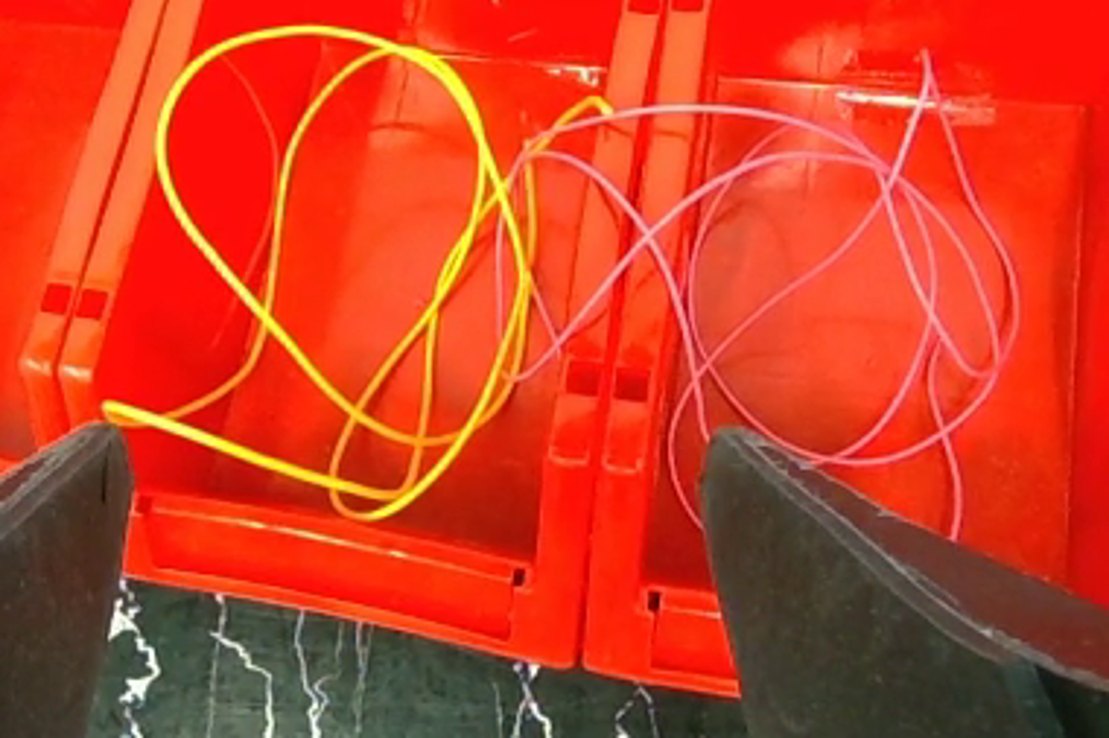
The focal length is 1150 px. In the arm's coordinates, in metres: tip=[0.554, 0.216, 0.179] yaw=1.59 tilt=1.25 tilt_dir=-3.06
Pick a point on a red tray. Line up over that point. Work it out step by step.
Red tray: at (1092, 30)
Spot straight below the gripper: (522, 578)
Offset right in the picture ≈ 0.142 m
Offset up in the picture ≈ 0.123 m
Picture right, in the arm's axes = (cos(yaw), sin(yaw)) = (cos(1.59), sin(1.59)) = (-0.019, 1.000)
Picture up, in the arm's axes = (-sin(yaw), cos(yaw)) = (-1.000, -0.019)
Move = offset right * picture right + offset up * picture up = 0.142 * (-0.019, 1.000) + 0.123 * (-1.000, -0.019) = (-0.126, 0.140) m
New position = tip + move = (0.554, 0.216) + (-0.126, 0.140) = (0.428, 0.356) m
Distance to move = sqrt((-0.126)^2 + 0.140^2) = 0.188 m
Lined up to begin with (within 0.02 m)? 0.188 >= 0.02, so no
